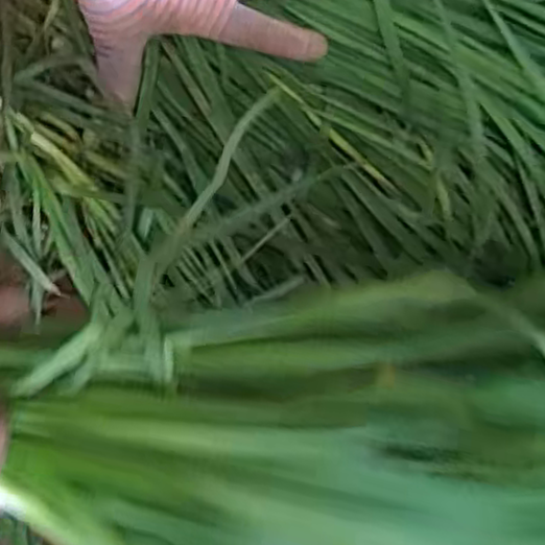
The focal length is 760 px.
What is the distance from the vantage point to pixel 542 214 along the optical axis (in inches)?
18.78

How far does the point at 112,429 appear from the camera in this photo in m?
0.281

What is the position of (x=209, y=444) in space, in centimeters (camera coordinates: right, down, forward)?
(-2.4, 5.9, 28.5)

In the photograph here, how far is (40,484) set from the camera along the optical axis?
29.3cm

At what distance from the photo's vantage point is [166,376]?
11.48 inches

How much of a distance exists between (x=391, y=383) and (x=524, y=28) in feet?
0.883

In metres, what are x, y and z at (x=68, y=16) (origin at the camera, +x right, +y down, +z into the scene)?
(-0.127, -0.159, 0.444)

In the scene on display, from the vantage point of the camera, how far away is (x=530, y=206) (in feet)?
1.564

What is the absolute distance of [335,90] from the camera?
46.0 cm

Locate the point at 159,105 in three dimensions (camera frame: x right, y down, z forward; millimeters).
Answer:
(-71, -105, 462)

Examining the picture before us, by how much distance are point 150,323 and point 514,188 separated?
0.275 meters

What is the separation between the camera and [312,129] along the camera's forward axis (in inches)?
17.55

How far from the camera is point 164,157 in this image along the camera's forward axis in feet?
1.570

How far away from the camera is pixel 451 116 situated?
18.59 inches
